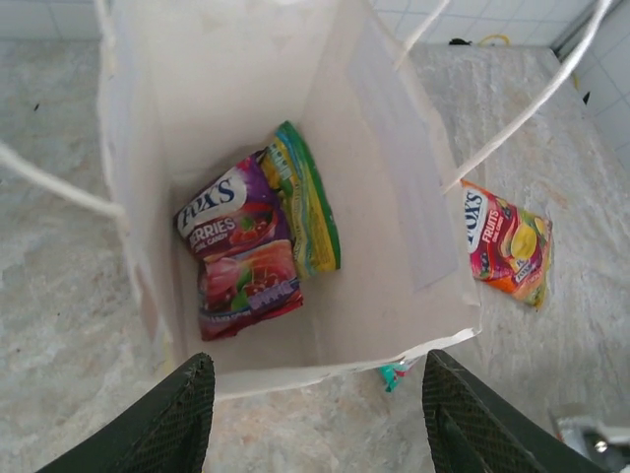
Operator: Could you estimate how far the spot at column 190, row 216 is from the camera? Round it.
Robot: 36 cm
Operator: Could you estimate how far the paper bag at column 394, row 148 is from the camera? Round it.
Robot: 22 cm
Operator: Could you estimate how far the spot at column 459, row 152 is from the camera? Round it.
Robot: 56 cm
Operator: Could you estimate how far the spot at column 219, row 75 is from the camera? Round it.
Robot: 26 cm
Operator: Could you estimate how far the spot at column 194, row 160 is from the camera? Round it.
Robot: 35 cm
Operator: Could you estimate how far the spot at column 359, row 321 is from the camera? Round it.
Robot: 27 cm
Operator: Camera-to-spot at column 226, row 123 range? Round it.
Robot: 31 cm
